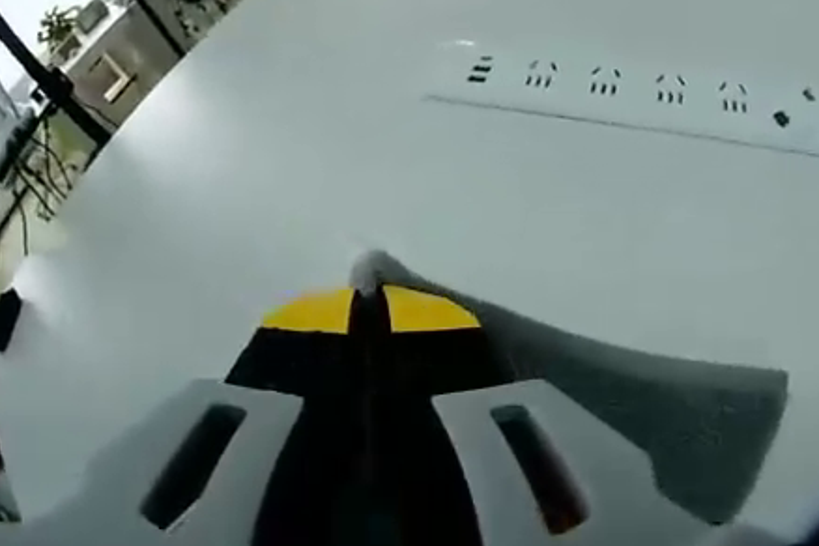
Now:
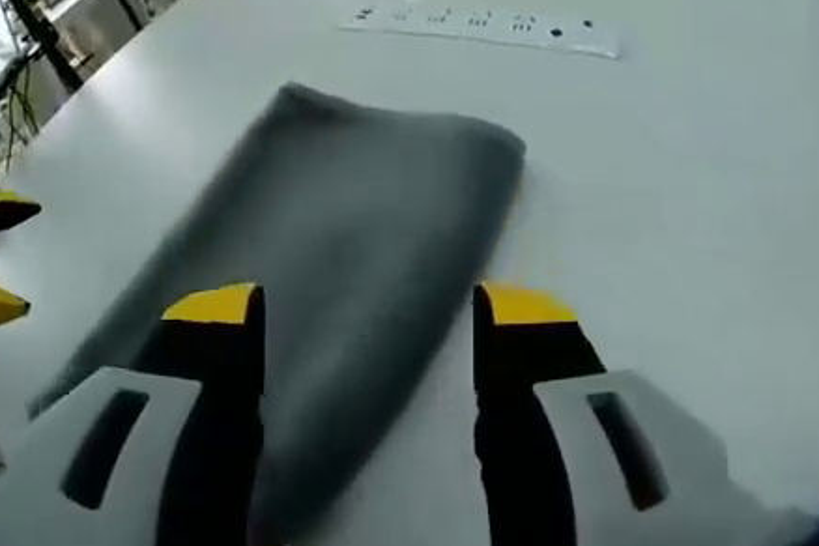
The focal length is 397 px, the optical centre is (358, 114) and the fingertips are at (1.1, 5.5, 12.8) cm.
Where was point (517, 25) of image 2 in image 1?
[726, 101]
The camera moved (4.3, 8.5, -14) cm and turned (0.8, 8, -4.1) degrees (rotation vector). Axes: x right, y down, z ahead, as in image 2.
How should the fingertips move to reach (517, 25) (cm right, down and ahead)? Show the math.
Match in image 1: (726, 101)
Lens distortion: too large to triangulate
Depth by eye: about 31.7 cm
Right of the camera: about 13.7 cm
Down from the camera: about -7.7 cm
Offset = (right, down, depth) - fingertips = (13.7, -7.7, 31.7) - (1.1, 5.5, 12.8) = (12.6, -13.2, 18.9) cm
Between the fingers? no
